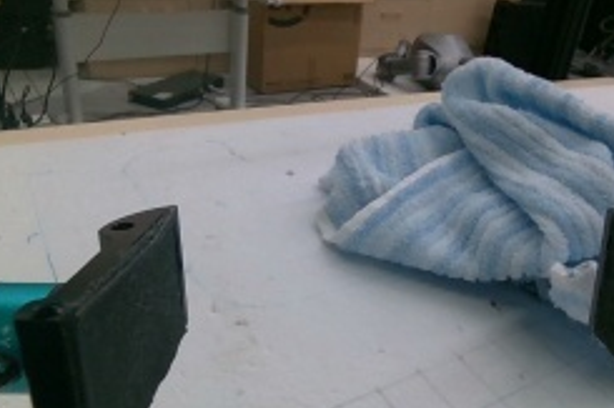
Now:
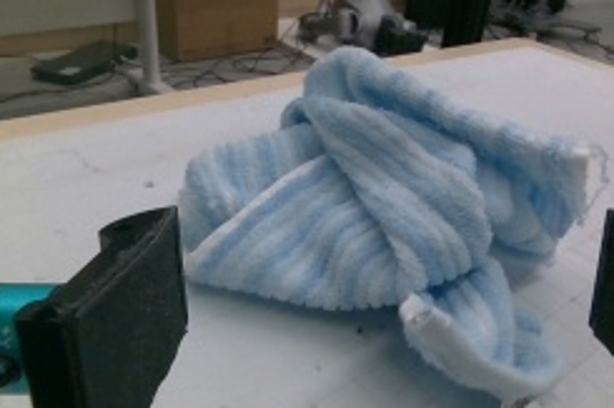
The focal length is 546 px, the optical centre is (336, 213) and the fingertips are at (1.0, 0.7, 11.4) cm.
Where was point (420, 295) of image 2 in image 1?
[563, 264]
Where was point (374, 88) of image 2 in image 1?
[513, 92]
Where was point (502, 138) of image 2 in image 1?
out of view
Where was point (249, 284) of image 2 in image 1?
[398, 252]
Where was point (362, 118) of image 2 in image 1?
[502, 117]
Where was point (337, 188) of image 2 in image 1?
[473, 179]
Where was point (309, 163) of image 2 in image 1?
[447, 156]
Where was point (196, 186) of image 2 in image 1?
[348, 168]
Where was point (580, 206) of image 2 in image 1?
out of view
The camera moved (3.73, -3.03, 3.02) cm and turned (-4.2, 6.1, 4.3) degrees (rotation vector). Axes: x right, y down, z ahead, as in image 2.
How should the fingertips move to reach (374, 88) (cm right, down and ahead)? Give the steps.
In image 1: (513, 92)
Lens distortion: small
Corrected for the turn = (513, 92) rotated by (4.2, -6.1, -4.3) degrees = (443, 42)
Parallax in x = 443 - 374 = 69 px
Pixels from centre = 443 - 336 = 107 px
Depth = (focal length · move right - pixels from centre · move ahead) / parallax = (546 · 3.73 - 107 · 3.02) / 69 = (2036.58 - 323.14) / 69 = 1713.44 / 69 = 24.8 cm
Right of the camera = (x - centre x) · depth / focal length = (374 - 336) · 24.8 / 546 = 1.7 cm
Down from the camera = (y - centre y) · depth / focal length = (88 - 213) · 24.8 / 546 = -5.7 cm
Offset = (right, down, depth) - fingertips = (1.7, -5.7, 24.8) - (1.0, 0.7, 11.4) = (0.7, -6.4, 13.4) cm
Is that point where the fingertips would close? no
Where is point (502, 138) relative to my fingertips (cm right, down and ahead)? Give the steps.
In image 1: out of view, so can't triangulate
Estimated depth ≈ 21.9 cm
Right of the camera = (x - centre x) · depth / focal length = (502 - 336) · 21.9 / 546 = 6.7 cm
Down from the camera = (y - centre y) · depth / focal length = (138 - 213) · 21.9 / 546 = -3.0 cm
Offset = (right, down, depth) - fingertips = (6.7, -3.0, 21.9) - (1.0, 0.7, 11.4) = (5.7, -3.7, 10.5) cm
Is that point where the fingertips would close? no
